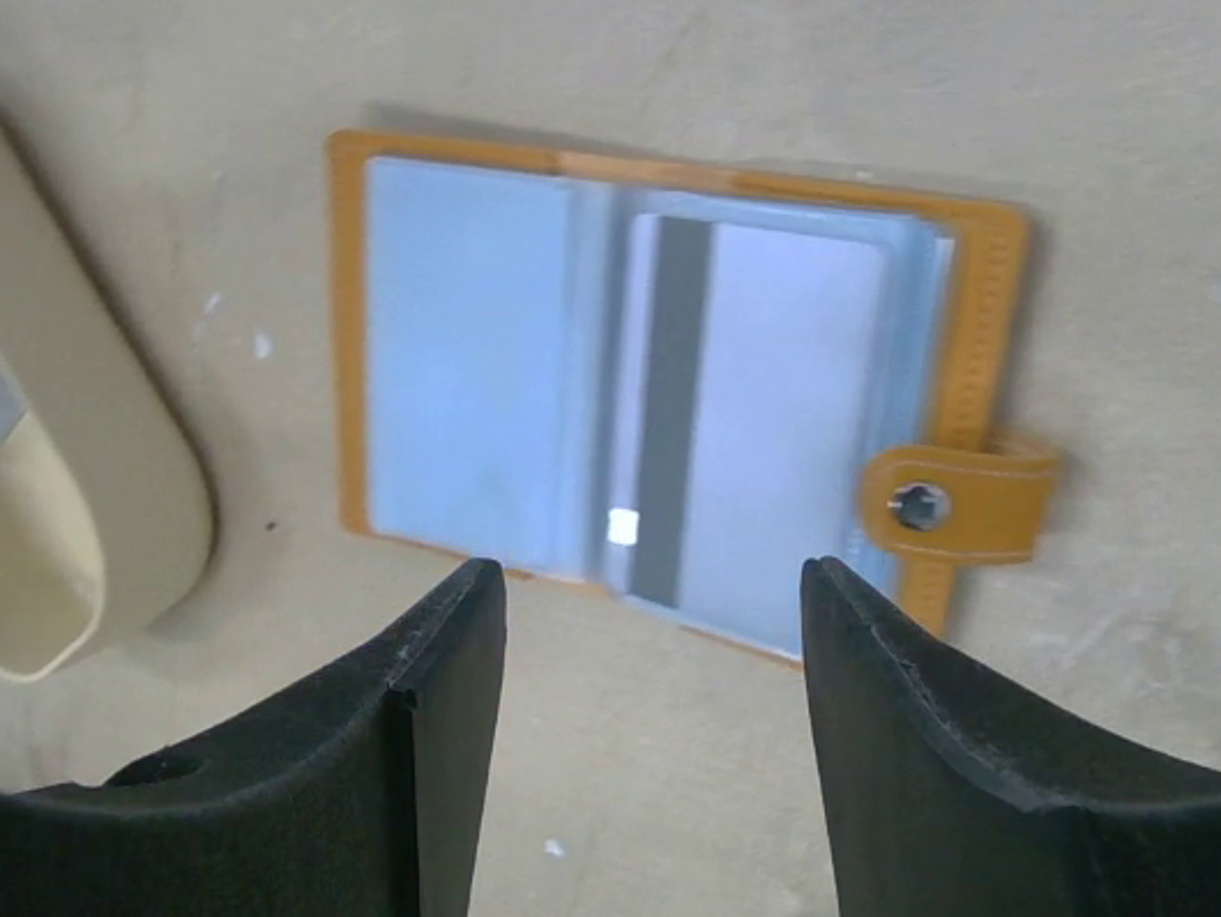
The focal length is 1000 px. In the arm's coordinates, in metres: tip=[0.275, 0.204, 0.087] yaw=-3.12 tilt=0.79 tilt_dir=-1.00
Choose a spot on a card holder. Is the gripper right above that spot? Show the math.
Card holder: pixel (673, 349)
Going straight down, the gripper lands at: (798, 483)
Gap right in the picture: about -0.027 m
Gap up in the picture: about 0.026 m
Picture right, in the arm's axes = (cos(yaw), sin(yaw)) = (cos(-3.12), sin(-3.12)) = (-1.000, -0.022)
Picture up, in the arm's axes = (-sin(yaw), cos(yaw)) = (0.022, -1.000)
Move = gap right * picture right + gap up * picture up = -0.027 * (-1.000, -0.022) + 0.026 * (0.022, -1.000) = (0.028, -0.025) m
Target = tip + move = (0.275, 0.204) + (0.028, -0.025) = (0.303, 0.179) m
Distance to move = sqrt(0.028^2 + (-0.025)^2) = 0.038 m
Lined up (within 0.02 m)? 0.038 >= 0.02, so no
